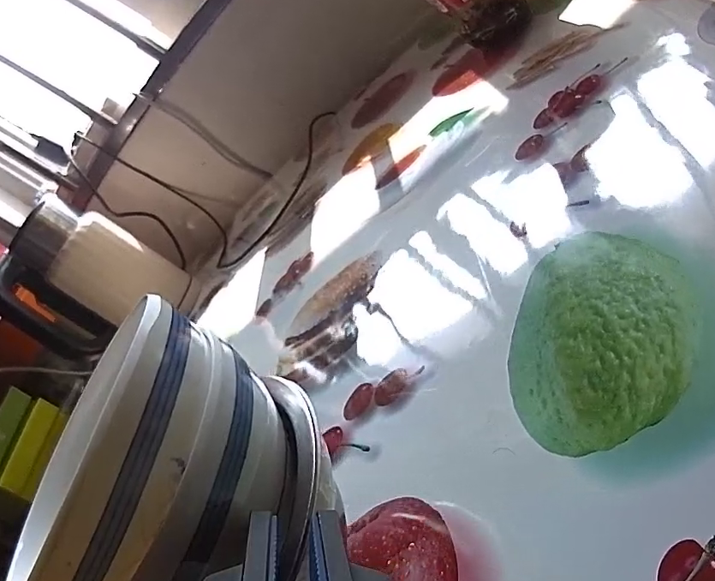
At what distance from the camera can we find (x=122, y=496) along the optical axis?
0.296 feet

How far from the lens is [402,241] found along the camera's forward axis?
1.009ft

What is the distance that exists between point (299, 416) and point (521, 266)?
0.398 feet

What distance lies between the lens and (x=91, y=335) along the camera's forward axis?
57.3 cm

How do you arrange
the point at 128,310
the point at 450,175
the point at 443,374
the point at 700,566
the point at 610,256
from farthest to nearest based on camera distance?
the point at 128,310, the point at 450,175, the point at 443,374, the point at 610,256, the point at 700,566

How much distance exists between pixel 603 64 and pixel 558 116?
0.149ft

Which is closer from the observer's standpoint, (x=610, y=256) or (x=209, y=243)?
(x=610, y=256)

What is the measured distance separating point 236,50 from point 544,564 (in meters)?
0.666

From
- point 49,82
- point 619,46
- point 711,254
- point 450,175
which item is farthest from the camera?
point 49,82

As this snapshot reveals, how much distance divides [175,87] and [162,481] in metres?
0.680

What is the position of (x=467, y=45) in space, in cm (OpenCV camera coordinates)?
(10.7, -22.9, 44.6)

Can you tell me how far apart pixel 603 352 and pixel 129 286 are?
55.6 cm

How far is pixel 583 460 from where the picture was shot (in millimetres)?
139

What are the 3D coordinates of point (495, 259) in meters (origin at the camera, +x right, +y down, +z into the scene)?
(0.061, -0.015, 0.230)

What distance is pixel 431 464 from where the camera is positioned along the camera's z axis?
0.184m

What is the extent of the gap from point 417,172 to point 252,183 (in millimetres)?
446

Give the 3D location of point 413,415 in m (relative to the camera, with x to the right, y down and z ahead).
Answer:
(0.023, 0.050, 0.209)

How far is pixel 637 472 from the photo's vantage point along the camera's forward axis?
12.3 centimetres

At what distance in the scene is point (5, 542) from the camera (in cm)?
75.2

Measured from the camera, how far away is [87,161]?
0.725 m

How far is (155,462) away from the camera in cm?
9.6

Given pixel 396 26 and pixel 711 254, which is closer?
pixel 711 254

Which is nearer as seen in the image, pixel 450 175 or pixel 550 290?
pixel 550 290
